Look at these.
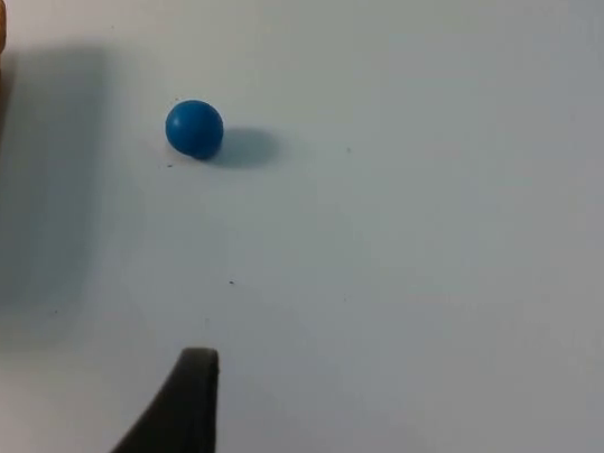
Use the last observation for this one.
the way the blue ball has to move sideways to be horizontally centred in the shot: right.
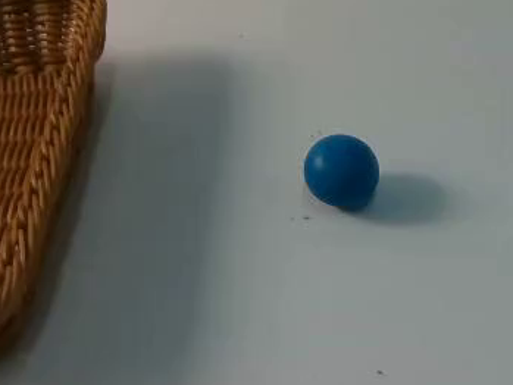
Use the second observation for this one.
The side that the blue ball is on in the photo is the right.
